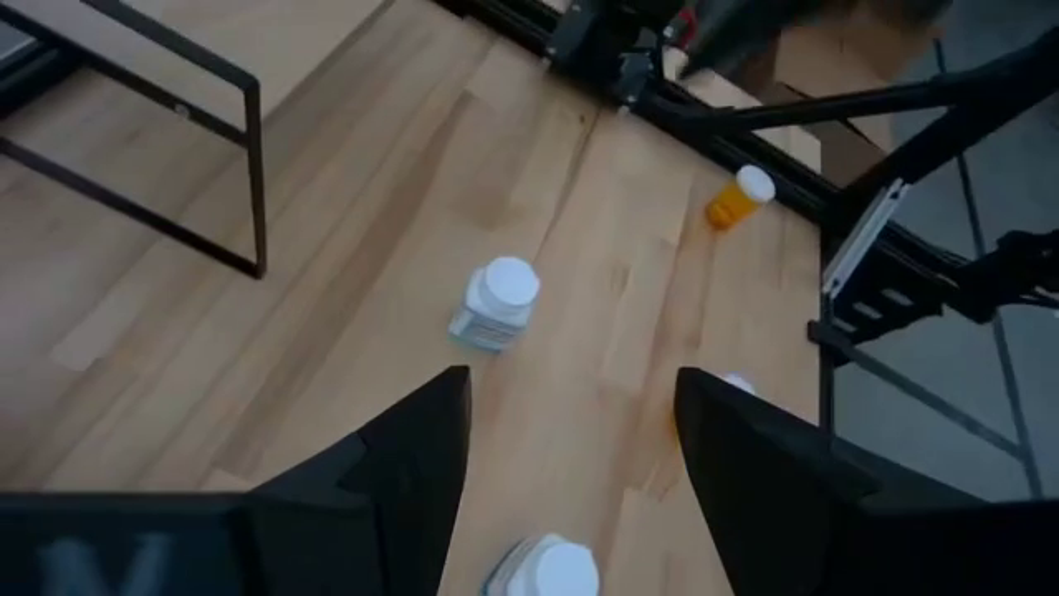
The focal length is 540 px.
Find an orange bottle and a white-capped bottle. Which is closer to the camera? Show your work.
Orange bottle: at (748, 191), depth ≈ 57.7 cm
White-capped bottle: at (490, 320), depth ≈ 38.5 cm
Compare the depths: 38.5 < 57.7
Closer to the camera: white-capped bottle
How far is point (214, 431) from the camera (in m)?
0.34
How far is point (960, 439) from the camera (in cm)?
202.0
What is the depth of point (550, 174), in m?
0.56
